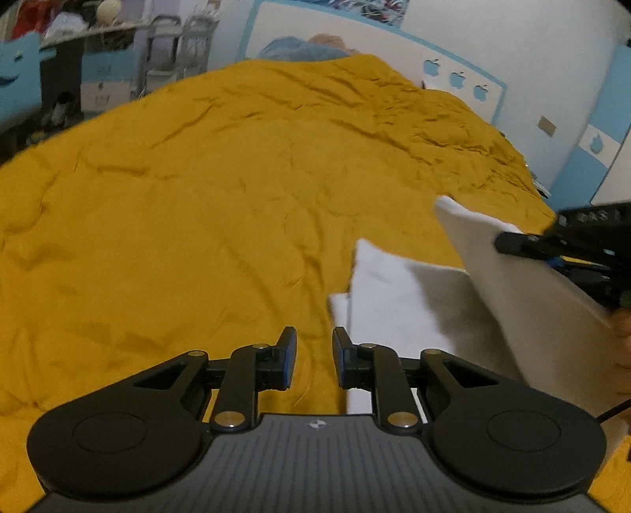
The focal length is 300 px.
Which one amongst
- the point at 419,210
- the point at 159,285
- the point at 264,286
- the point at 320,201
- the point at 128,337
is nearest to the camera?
the point at 128,337

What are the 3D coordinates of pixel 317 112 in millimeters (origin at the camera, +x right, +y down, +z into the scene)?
(-1, -444, 787)

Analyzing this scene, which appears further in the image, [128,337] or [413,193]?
[413,193]

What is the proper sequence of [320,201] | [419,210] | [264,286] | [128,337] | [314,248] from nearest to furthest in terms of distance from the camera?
[128,337], [264,286], [314,248], [320,201], [419,210]

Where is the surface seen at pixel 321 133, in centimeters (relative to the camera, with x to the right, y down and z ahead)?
(0.8, -30.6, 65.2)

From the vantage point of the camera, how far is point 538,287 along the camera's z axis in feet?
0.63

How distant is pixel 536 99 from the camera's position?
1.28 meters

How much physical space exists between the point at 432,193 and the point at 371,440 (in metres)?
0.59

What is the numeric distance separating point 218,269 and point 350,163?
1.282 ft

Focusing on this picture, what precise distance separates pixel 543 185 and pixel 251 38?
85.36 inches

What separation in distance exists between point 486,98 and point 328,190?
1.59 m

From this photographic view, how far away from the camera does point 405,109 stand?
3.387 ft

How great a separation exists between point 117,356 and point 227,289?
0.379 feet

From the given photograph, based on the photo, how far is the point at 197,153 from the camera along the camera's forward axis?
425 mm

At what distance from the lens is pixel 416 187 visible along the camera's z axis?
569 mm

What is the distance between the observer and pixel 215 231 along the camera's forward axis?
30.3cm

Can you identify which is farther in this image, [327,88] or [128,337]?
[327,88]

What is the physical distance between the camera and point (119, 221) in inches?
10.64

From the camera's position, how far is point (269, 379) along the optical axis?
96mm

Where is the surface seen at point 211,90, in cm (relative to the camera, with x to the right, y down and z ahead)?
(-26.5, -42.9, 60.5)

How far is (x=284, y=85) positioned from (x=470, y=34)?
1.29 metres

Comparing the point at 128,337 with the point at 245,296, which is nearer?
the point at 128,337

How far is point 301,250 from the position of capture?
32.5 centimetres
